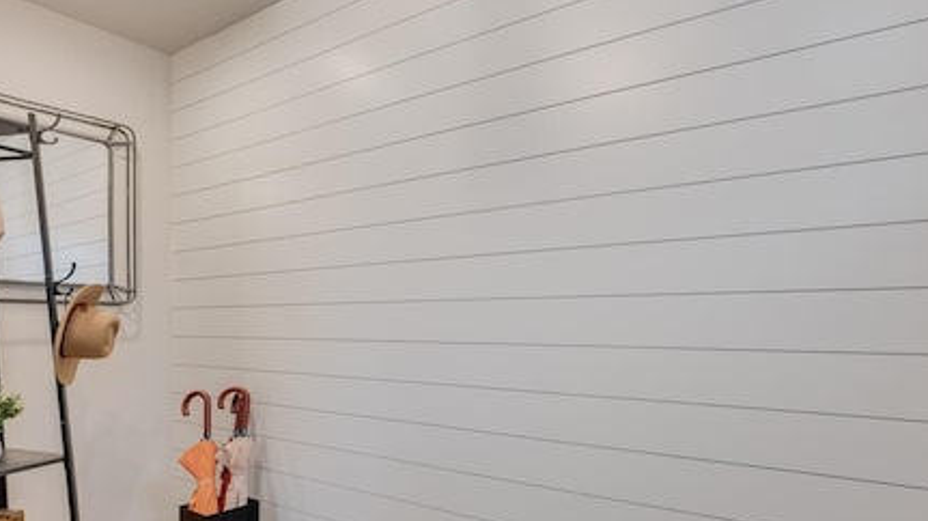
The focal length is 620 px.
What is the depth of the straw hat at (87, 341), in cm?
193.1
